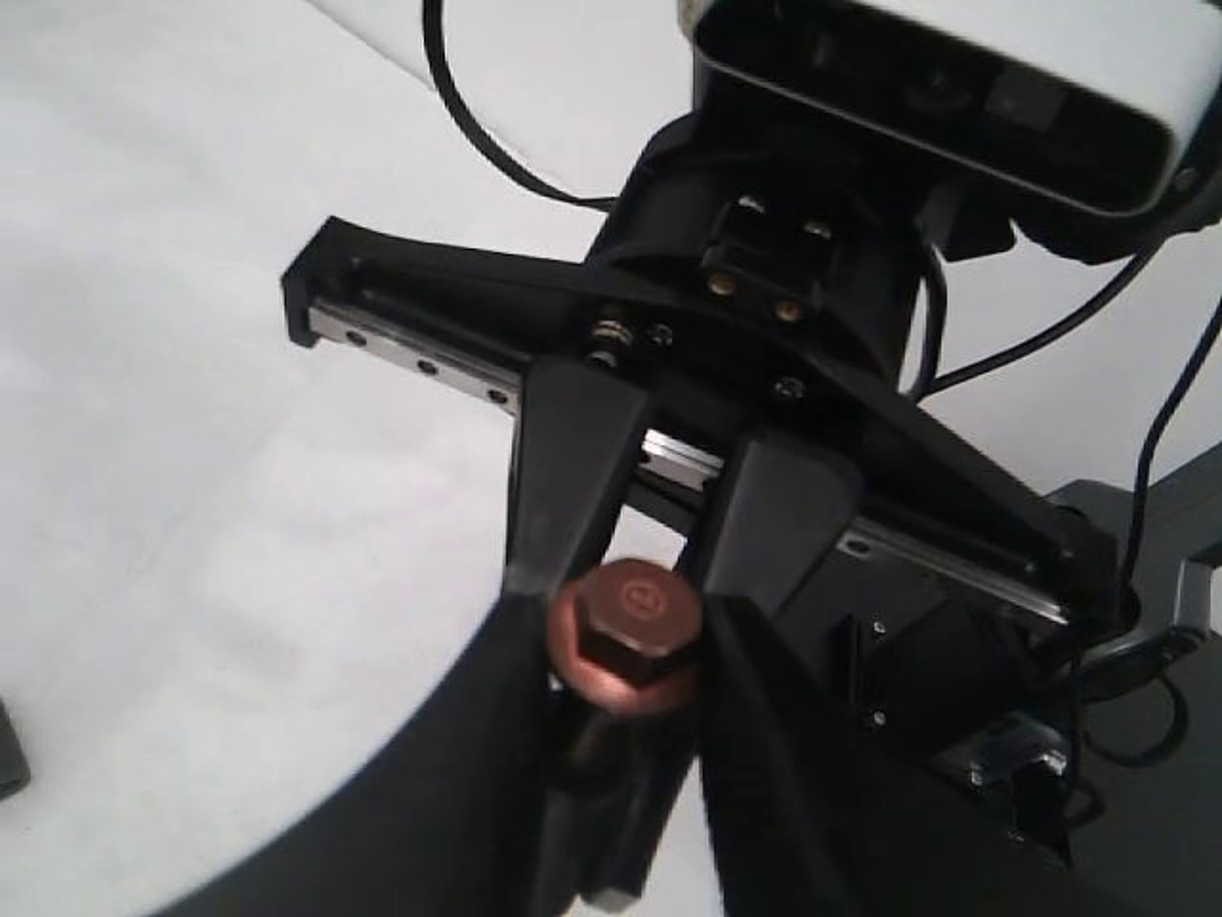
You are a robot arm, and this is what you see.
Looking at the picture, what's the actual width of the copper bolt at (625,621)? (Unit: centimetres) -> Roughly 1.7 centimeters.
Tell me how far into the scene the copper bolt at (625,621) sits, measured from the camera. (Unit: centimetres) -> Roughly 10.3 centimeters.
